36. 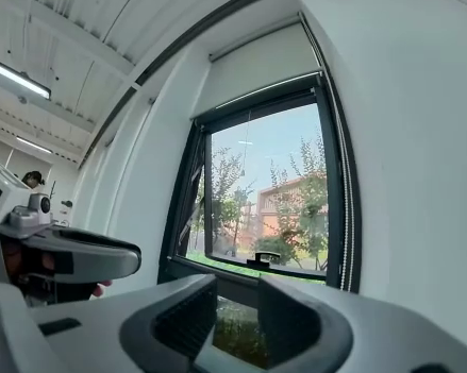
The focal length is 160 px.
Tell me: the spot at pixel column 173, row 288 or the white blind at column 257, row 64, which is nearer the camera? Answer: The spot at pixel column 173, row 288
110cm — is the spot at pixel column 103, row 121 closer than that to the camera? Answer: No
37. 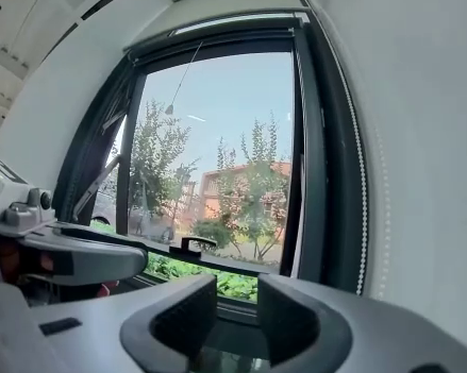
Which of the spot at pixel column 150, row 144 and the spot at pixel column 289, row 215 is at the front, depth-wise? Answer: The spot at pixel column 289, row 215
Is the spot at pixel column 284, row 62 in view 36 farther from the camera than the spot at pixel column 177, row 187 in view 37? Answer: Yes
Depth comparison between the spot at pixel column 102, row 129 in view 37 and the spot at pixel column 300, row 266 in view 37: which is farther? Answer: The spot at pixel column 102, row 129 in view 37
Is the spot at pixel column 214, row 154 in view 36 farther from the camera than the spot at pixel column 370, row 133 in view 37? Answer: Yes
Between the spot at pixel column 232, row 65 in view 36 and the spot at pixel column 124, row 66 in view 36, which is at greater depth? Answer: The spot at pixel column 124, row 66 in view 36
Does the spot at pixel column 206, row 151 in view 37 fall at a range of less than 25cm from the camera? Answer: No
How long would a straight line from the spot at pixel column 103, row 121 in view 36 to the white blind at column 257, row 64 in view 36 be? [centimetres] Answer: 272.5cm
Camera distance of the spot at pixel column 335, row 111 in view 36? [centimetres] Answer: 45.3cm
